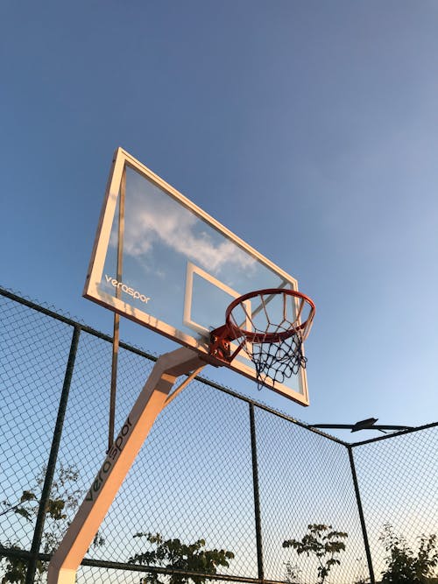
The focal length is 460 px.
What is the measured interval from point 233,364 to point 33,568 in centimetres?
198

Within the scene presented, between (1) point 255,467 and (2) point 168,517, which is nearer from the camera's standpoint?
(2) point 168,517

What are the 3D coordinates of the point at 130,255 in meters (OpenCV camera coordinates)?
(-0.70, -0.29, 3.59)

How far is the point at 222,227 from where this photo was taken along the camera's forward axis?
14.9 ft

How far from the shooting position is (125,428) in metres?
3.12

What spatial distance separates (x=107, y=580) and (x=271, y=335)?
229 cm

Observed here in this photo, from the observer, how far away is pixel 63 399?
3.75 m

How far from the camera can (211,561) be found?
168 inches

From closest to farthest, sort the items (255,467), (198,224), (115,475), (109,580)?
(115,475), (109,580), (198,224), (255,467)

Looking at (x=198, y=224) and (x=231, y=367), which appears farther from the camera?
(x=198, y=224)

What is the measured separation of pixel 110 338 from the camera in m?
4.44

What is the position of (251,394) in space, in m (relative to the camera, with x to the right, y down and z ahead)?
(0.42, 1.30, 5.77)

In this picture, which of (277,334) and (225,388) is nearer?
(277,334)

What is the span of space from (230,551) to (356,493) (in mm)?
3330

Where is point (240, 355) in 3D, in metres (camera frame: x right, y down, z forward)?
(0.18, 0.53, 3.81)

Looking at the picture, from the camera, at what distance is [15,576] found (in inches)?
121

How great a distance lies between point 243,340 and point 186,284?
748 millimetres

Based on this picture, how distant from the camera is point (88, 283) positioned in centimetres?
299

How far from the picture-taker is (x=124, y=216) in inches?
144

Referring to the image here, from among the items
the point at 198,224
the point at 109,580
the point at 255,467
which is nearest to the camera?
the point at 109,580

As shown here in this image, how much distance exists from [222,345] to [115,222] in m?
1.26

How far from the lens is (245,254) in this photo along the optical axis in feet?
15.4

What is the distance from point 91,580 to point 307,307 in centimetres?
269
